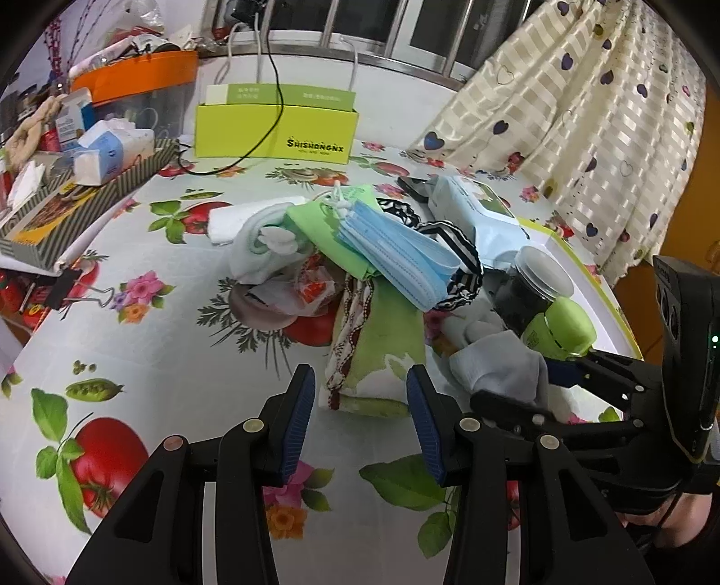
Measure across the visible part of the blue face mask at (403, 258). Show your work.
Real size ≈ 8.2 cm
Endpoints: (343, 218), (447, 287)
Apparent size = √((447 - 343)² + (287 - 218)²) = 125 px
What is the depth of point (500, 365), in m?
0.155
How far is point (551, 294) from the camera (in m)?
0.199
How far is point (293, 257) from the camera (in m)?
0.184
